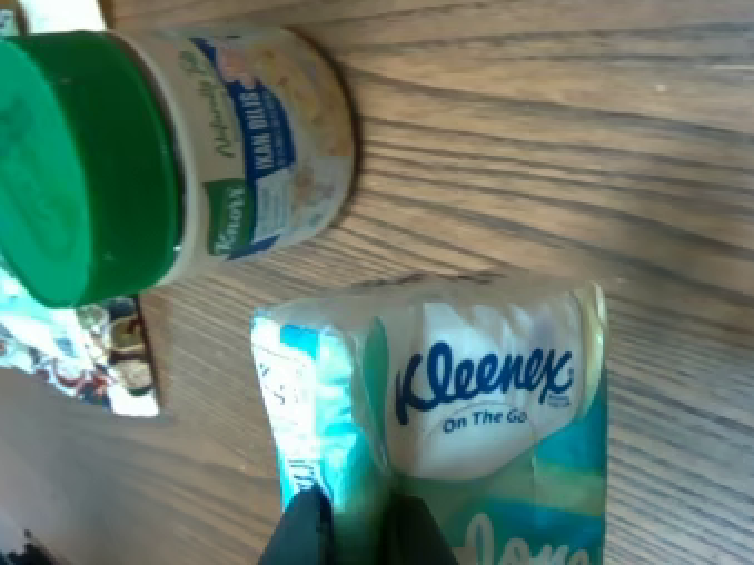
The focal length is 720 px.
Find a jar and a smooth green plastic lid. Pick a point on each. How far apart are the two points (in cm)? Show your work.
Jar: at (161, 152), depth ~ 16.1 cm
Smooth green plastic lid: at (67, 130), depth ~ 14.8 cm
Offset in the image plane ~ 1.6 cm
Depth offset = 16.1 - 14.8 = 1.3 cm
Straight-line distance = sqrt(offset in the image plane**2 + depth offset**2) = sqrt(1.6**2 + 1.3**2) = 2.1 cm
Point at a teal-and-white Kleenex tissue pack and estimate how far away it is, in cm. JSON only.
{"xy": [434, 374], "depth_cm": 9.2}
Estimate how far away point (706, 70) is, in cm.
14.1
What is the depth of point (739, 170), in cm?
14.2
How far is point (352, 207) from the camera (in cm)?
21.8
